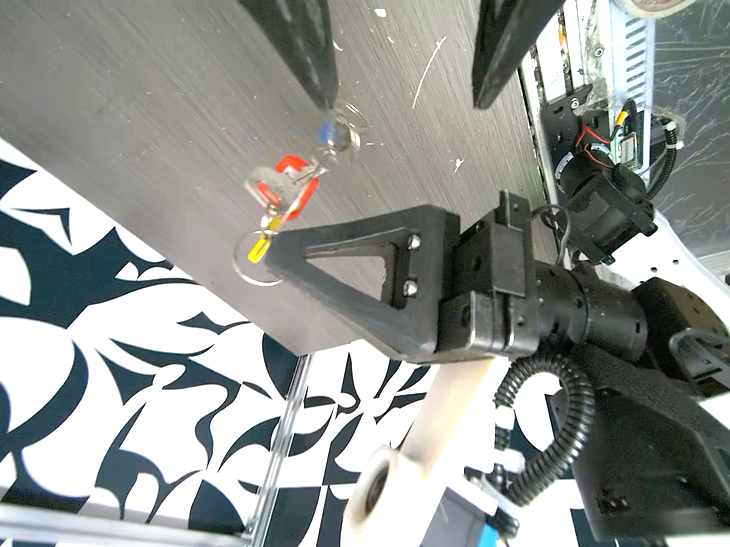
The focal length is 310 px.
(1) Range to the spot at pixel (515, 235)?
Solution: 12 centimeters
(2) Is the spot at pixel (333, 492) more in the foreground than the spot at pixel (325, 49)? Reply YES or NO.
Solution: NO
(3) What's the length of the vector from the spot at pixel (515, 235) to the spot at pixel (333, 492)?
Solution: 73 centimeters
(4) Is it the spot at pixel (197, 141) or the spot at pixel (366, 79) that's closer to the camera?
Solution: the spot at pixel (366, 79)
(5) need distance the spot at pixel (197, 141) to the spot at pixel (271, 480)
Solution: 70 centimeters
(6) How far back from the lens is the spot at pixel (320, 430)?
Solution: 79 centimeters
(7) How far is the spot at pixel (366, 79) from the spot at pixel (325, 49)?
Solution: 34 centimeters
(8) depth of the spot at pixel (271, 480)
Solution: 76 centimeters
